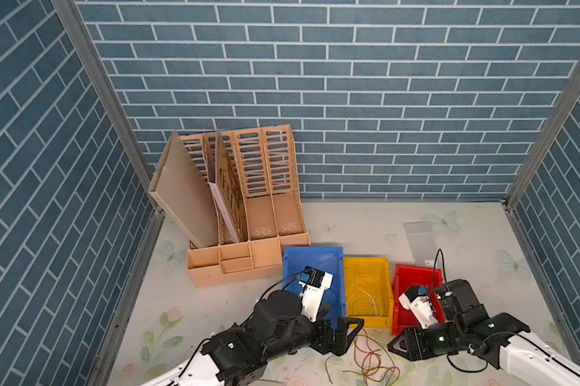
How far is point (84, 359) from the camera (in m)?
0.892
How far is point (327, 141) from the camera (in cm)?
109.5
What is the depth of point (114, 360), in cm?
90.0
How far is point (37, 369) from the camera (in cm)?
73.1
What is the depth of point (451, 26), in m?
0.852
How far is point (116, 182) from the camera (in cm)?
104.0
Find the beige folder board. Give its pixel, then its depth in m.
(178, 180), 0.990 m
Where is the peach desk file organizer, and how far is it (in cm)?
(262, 165), 111.6 cm
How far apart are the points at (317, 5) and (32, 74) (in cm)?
59.6
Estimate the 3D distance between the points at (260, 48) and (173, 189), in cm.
42.5
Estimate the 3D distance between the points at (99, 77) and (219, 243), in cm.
50.0
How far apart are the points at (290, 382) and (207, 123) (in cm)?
72.9
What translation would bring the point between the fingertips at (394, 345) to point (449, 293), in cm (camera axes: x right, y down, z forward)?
7.1, -13.8, -14.5
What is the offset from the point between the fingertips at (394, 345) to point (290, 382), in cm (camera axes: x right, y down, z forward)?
-23.2, 9.8, 4.3
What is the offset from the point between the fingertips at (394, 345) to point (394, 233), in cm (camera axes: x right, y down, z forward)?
6.7, -24.8, 33.4
